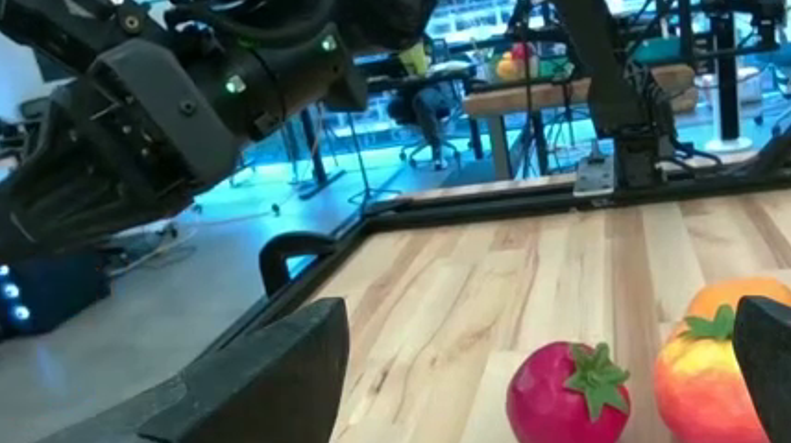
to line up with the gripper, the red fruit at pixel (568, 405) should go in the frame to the left.
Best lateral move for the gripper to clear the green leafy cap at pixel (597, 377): left.
